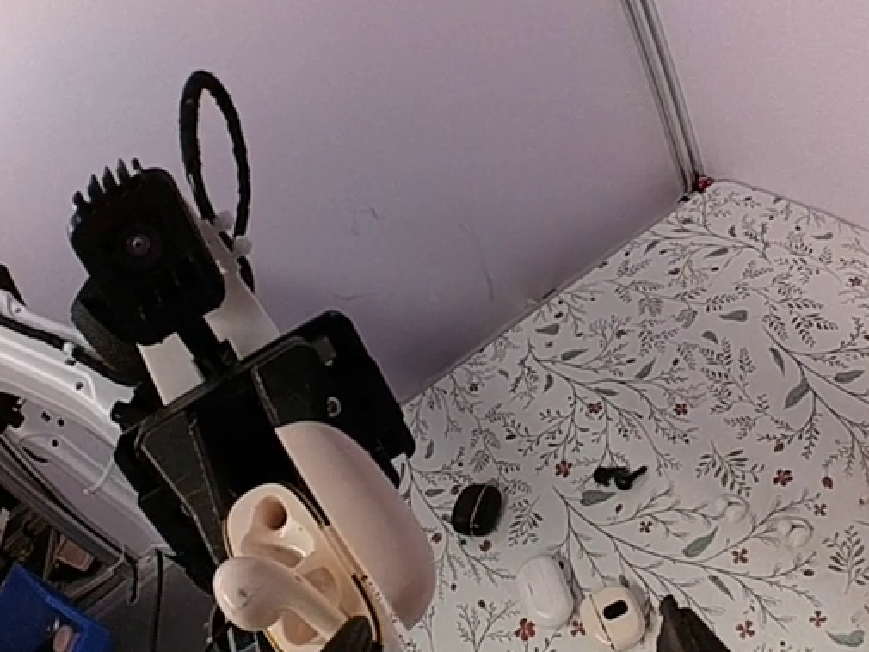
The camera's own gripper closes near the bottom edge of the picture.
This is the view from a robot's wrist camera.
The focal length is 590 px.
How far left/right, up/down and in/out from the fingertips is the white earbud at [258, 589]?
4.8 centimeters to the left, then 0.6 centimeters up, then 0.4 centimeters forward

